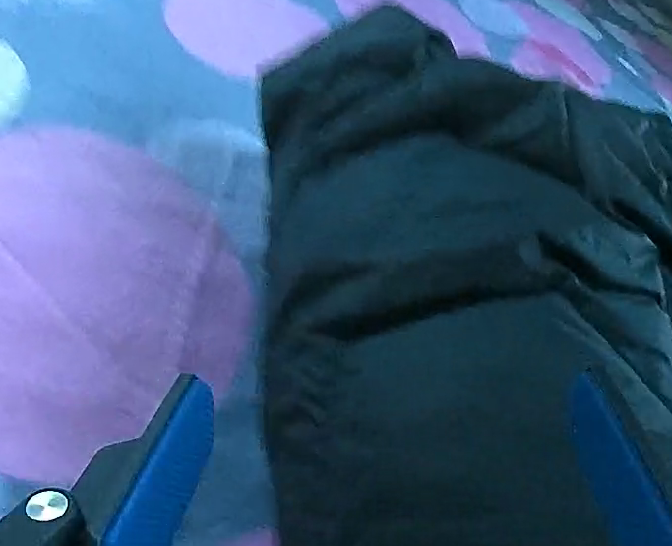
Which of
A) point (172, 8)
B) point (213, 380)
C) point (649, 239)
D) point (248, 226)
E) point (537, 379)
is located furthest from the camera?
point (172, 8)

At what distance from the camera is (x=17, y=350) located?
20.0 cm

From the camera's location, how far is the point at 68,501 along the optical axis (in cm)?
7.4

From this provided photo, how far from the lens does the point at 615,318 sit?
0.516 ft

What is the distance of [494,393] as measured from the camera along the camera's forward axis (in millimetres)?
148

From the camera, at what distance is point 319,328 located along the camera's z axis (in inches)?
7.19

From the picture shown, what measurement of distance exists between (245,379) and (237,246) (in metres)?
0.068

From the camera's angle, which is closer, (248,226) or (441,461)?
(441,461)

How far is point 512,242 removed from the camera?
171 millimetres

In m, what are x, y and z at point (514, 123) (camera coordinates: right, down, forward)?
(0.063, -0.053, 0.204)

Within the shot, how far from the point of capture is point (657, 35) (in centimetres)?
84.5

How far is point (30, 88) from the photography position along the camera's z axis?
281 millimetres

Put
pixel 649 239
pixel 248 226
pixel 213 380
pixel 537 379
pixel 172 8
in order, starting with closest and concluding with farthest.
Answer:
pixel 537 379 < pixel 649 239 < pixel 213 380 < pixel 248 226 < pixel 172 8

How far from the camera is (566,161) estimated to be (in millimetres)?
192

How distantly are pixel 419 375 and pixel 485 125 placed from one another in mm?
99

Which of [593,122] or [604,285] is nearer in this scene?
[604,285]

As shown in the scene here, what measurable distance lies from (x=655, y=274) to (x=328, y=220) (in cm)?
10.9

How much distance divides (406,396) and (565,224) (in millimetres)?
71

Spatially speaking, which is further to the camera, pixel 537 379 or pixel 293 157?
pixel 293 157

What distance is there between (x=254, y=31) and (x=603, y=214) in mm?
300

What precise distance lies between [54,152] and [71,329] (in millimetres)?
97

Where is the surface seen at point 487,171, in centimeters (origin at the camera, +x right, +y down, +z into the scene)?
(5.0, -3.4, 19.5)

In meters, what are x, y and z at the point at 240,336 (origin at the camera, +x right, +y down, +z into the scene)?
(-0.039, 0.026, 0.245)
